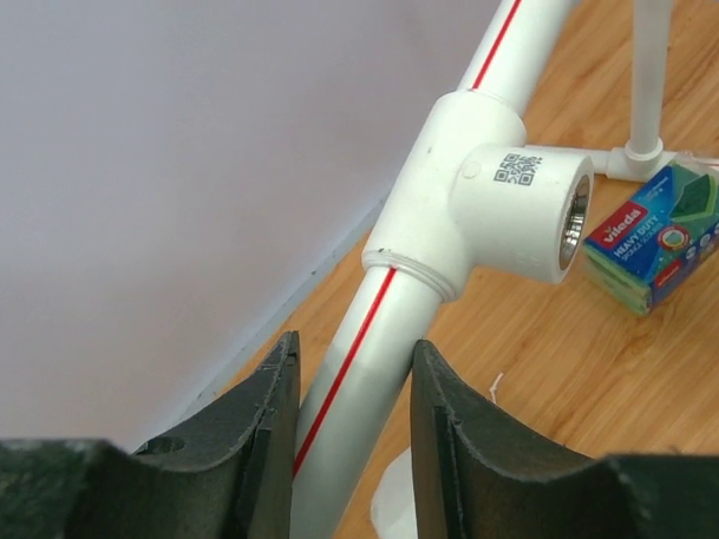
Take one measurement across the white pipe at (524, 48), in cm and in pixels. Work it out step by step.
Actual span: about 2.4 cm
Edge pixels: (486, 31), (548, 59)
Apparent span = sqrt((548 - 486)^2 + (59 - 31)^2) = 68 px
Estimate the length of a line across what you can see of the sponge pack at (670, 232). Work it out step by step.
Actual span: about 8.5 cm
Edge pixels: (634, 194), (700, 263)
Apparent span = sqrt((700 - 634)^2 + (263 - 194)^2) = 95 px
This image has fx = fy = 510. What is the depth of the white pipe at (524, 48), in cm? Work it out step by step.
Depth = focal length * actual span / apparent span = 510 * 2.4 / 68 = 18.0 cm
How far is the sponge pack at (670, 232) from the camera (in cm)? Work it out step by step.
Depth = focal length * actual span / apparent span = 510 * 8.5 / 95 = 45.6 cm
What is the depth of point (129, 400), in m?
0.620
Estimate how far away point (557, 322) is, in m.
0.519
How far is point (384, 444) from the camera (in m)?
0.538
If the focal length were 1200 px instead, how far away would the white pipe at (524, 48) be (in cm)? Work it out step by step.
Depth = focal length * actual span / apparent span = 1200 * 2.4 / 68 = 42.4 cm
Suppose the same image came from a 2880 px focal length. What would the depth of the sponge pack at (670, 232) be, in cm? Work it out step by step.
Depth = focal length * actual span / apparent span = 2880 * 8.5 / 95 = 257.7 cm
